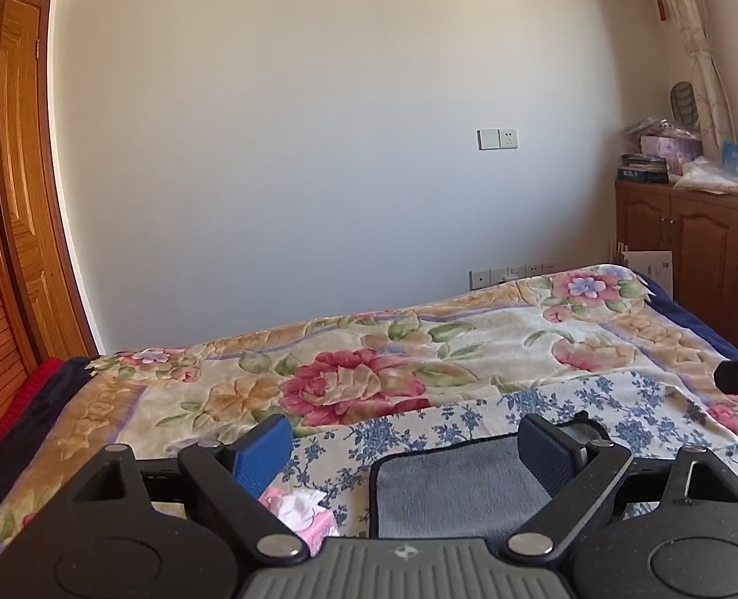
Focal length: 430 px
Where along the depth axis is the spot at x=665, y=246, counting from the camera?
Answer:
1.38 m
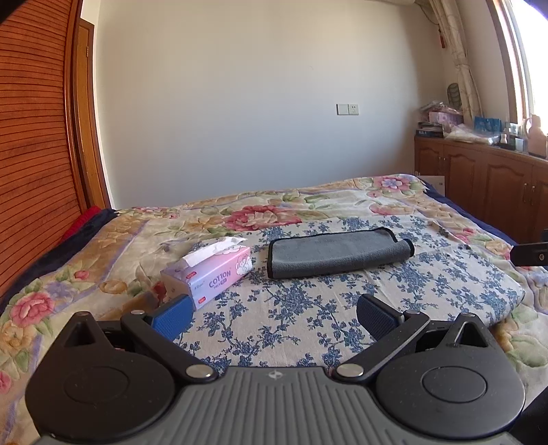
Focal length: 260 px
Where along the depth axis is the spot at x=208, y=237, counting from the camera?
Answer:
0.72 m
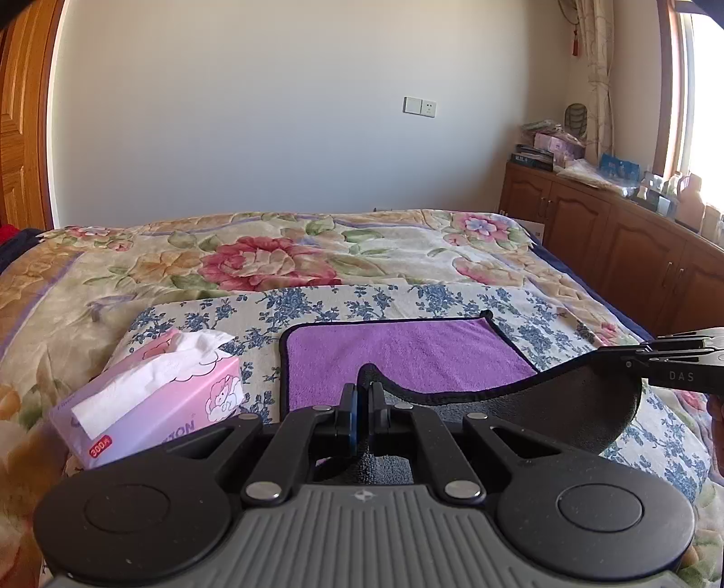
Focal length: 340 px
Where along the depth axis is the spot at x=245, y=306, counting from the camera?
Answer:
0.43 m
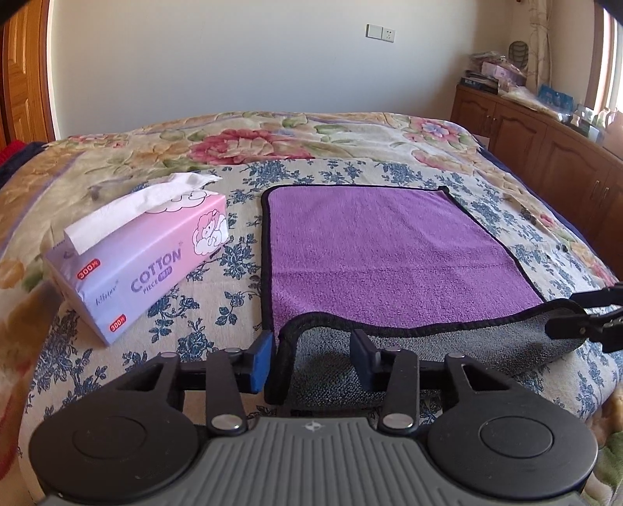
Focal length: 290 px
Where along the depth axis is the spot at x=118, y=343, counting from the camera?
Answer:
0.17 m
